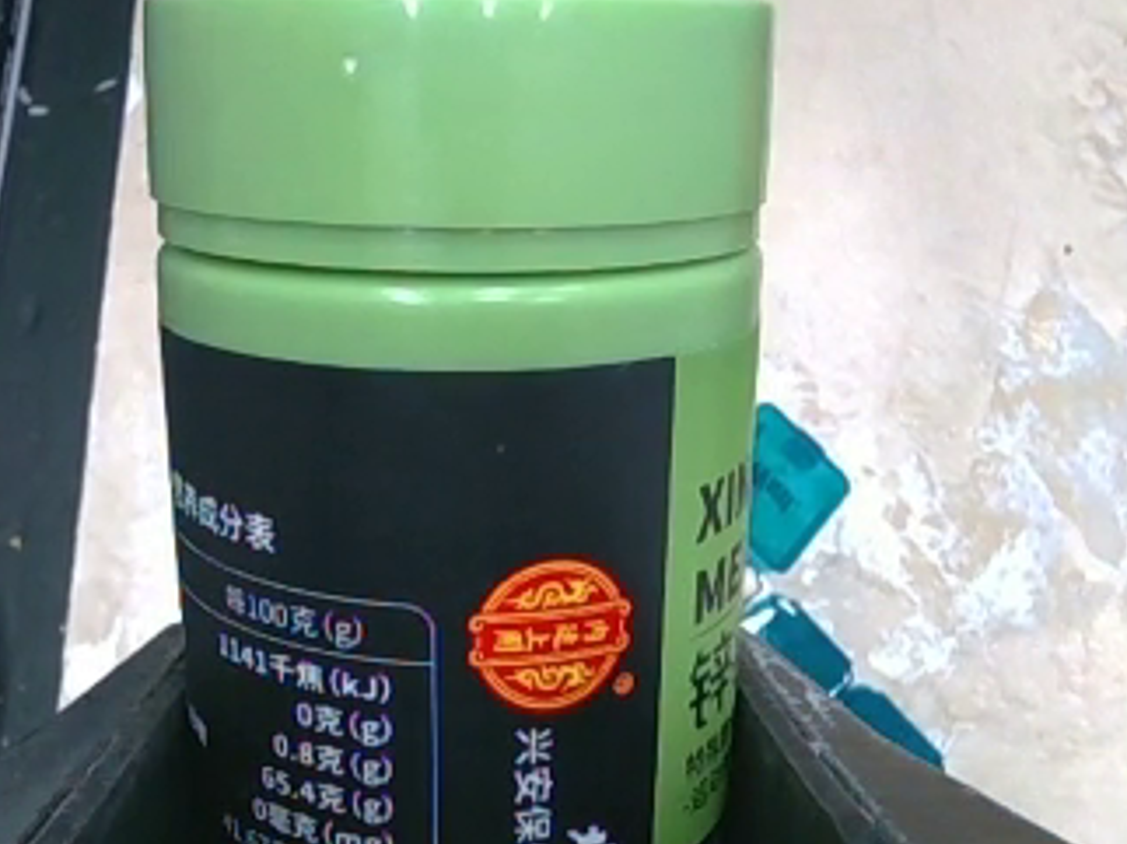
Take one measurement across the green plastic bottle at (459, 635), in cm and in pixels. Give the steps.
Actual span ≈ 4.5 cm
Edges: (187, 635), (733, 635)
Span in pixels = 733 - 187 = 546 px
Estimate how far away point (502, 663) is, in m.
0.101
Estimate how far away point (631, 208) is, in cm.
9.4
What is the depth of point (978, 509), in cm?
35.8
